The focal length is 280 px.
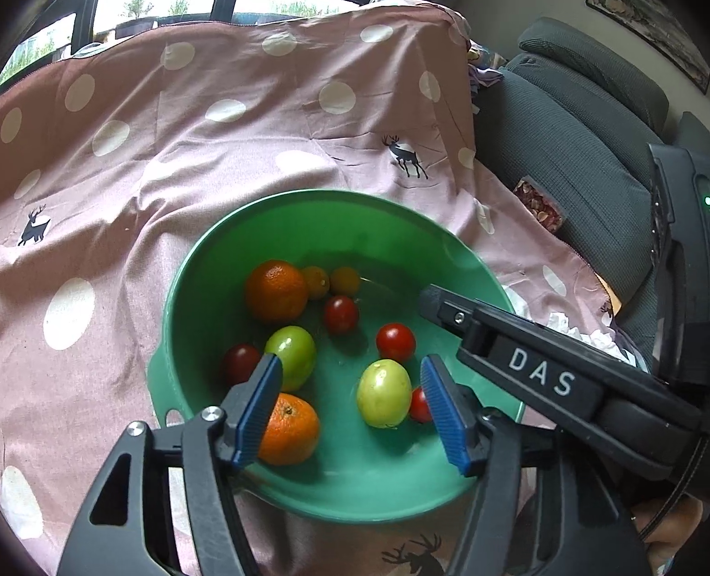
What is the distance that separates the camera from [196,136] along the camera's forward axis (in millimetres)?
307

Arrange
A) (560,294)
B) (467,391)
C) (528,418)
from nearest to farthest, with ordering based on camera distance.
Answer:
(467,391)
(528,418)
(560,294)

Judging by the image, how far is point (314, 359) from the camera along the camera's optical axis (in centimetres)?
16.7

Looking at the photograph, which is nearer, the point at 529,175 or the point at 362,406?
the point at 362,406

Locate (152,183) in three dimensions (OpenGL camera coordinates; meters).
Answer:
(-0.203, 0.105, -0.211)

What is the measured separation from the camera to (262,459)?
0.392 feet

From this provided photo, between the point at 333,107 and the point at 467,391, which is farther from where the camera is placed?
the point at 333,107

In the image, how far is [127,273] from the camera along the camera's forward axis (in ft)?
0.508

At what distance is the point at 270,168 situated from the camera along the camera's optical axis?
316mm

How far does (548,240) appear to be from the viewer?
0.443m

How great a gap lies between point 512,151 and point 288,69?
0.492 meters

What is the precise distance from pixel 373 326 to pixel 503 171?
50.4 cm

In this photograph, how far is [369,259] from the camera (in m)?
0.234

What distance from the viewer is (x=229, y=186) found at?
0.904ft

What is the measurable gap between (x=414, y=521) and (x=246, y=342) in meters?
0.161

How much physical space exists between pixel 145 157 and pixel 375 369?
1.266 ft

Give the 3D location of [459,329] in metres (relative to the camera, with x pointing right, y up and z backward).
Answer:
(0.047, -0.019, -0.119)

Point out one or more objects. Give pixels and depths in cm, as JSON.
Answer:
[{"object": "yellow-green round fruit", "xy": [383, 394], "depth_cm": 15.4}, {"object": "round green plastic bowl", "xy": [308, 214], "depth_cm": 19.6}]
